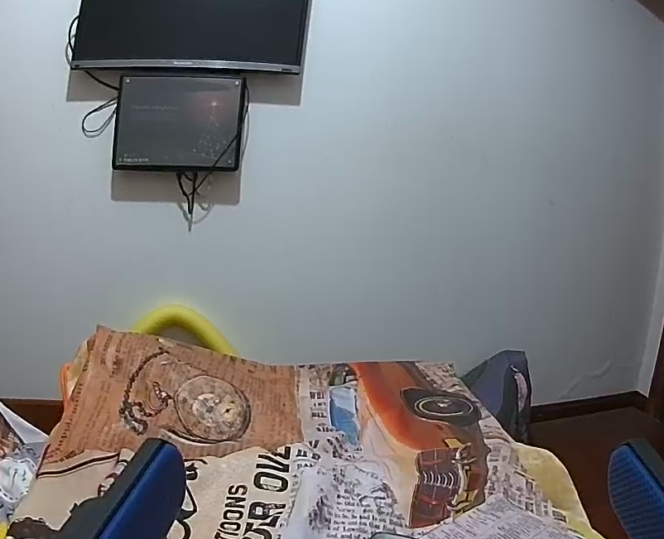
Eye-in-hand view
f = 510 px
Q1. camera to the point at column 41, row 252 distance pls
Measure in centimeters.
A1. 144.3

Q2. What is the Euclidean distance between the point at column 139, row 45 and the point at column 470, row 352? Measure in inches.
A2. 61.0

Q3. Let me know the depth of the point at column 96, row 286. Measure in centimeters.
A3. 150.3

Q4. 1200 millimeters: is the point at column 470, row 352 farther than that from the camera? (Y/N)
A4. Y

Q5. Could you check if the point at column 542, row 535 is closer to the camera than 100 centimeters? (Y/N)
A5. Y

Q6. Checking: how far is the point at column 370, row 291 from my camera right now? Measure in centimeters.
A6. 170.1

